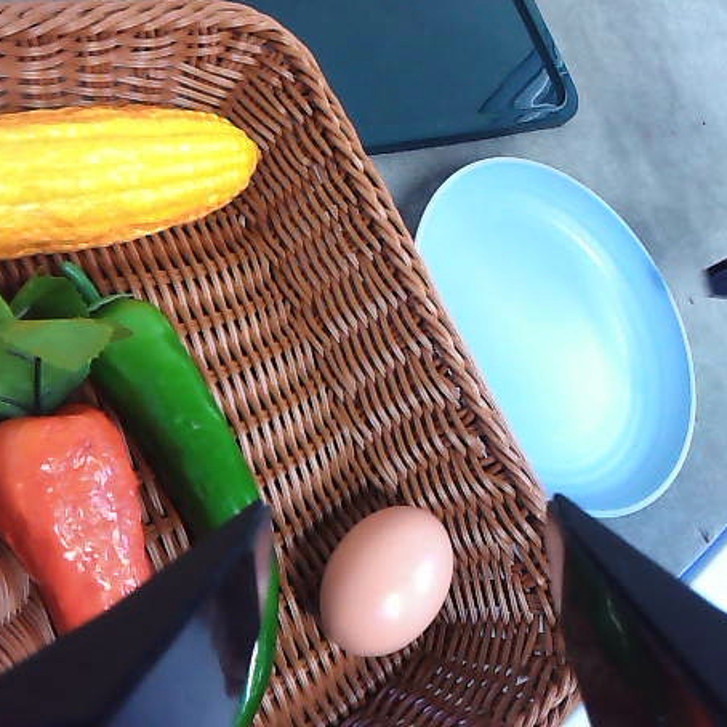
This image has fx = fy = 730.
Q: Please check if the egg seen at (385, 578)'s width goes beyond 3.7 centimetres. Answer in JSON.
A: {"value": true}
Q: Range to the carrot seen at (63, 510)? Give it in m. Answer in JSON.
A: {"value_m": 0.205}
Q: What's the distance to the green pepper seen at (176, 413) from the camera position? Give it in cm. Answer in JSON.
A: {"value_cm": 24.0}
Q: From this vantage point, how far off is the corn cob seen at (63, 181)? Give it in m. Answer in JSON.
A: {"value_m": 0.229}
